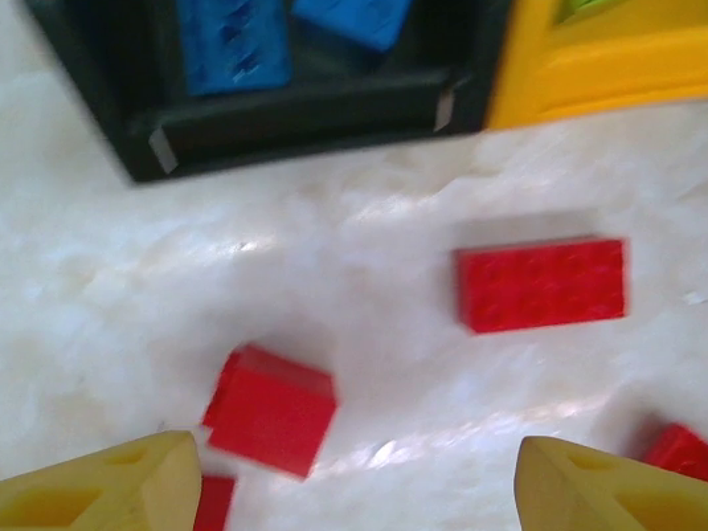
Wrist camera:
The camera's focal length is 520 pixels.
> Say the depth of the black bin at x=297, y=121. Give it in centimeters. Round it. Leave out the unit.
16
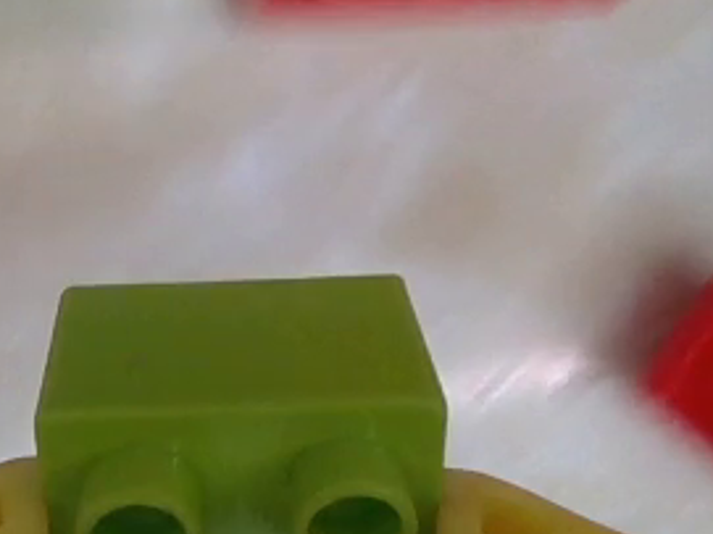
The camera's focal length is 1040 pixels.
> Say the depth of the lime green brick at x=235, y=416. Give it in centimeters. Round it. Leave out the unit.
8
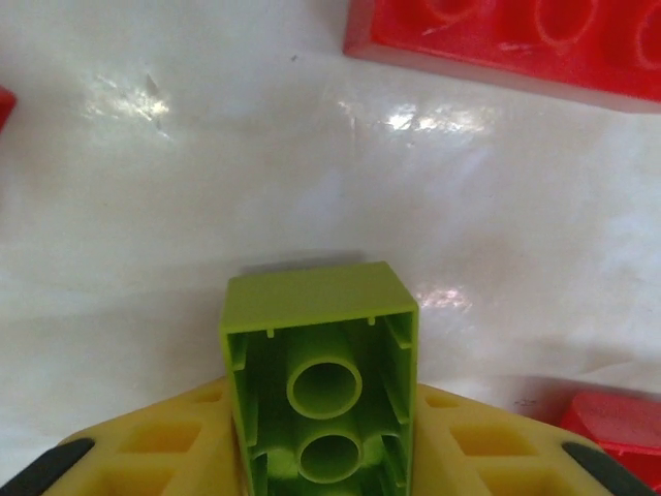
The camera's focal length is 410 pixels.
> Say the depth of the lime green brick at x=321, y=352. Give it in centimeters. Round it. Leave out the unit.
7
